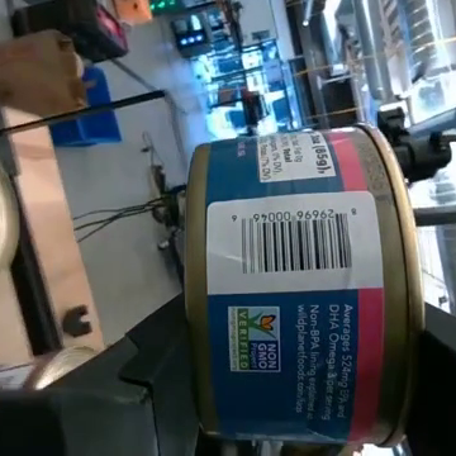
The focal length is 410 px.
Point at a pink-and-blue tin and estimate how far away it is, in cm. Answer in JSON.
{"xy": [303, 285], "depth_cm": 7.9}
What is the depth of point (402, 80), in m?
4.235
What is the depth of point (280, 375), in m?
0.080
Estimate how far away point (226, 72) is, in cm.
477.9
